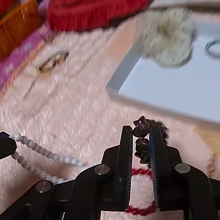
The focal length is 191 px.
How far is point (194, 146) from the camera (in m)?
0.223
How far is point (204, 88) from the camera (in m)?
0.278
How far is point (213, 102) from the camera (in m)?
0.259
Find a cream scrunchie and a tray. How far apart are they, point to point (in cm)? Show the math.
Cream scrunchie: pixel (169, 40), depth ~ 32.9 cm
Tray: pixel (212, 121), depth ~ 21.3 cm
Gap across the image ~ 12.5 cm
Depth gap = 32.9 - 21.3 = 11.6 cm
Distance = sqrt(gap across the image**2 + depth gap**2) = sqrt(12.5**2 + 11.6**2) = 17.1 cm
